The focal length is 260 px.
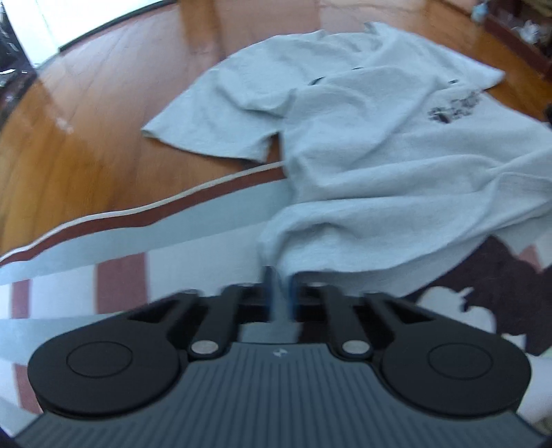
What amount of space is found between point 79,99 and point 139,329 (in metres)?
0.67

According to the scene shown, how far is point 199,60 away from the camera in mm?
422

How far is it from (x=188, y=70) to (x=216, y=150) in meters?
0.26

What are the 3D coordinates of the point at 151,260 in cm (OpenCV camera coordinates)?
(-12.9, 3.5, 23.5)

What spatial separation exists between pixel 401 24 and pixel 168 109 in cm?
71.9

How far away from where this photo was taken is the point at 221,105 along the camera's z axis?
323 mm

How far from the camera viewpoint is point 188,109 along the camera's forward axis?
13.08 inches

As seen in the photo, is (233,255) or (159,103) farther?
(159,103)

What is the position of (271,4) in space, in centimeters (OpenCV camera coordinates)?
(-2.6, -70.7, 59.8)

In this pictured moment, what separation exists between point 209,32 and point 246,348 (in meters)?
0.70

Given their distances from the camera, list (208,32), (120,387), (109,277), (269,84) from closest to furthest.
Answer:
(120,387)
(109,277)
(269,84)
(208,32)

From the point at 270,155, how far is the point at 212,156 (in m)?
0.07

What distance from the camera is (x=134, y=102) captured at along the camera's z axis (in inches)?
14.66

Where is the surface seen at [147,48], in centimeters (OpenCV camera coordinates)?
(-35.8, -47.9, 50.5)

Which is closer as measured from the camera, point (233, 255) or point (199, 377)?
point (199, 377)

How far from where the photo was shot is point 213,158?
0.29 m

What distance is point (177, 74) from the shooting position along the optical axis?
40.2cm

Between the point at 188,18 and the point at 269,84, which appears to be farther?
the point at 188,18

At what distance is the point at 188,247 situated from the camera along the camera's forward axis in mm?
240

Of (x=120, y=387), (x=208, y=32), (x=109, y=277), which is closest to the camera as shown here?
(x=120, y=387)

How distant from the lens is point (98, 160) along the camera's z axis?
12.31 inches

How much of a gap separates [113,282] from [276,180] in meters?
0.20

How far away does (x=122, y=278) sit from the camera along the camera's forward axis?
22.7cm
